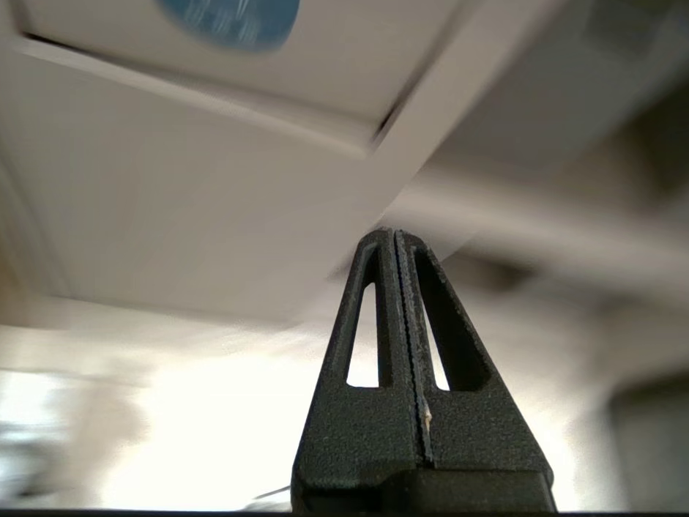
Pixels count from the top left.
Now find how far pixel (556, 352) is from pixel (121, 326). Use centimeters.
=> 92.2 cm
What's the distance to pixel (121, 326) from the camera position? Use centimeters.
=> 81.8 cm
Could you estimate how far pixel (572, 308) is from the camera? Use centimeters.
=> 106.8 cm
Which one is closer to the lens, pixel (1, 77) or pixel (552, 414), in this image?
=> pixel (1, 77)
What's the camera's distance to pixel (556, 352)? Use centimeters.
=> 108.5 cm
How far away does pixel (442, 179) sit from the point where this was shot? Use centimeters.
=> 61.8 cm
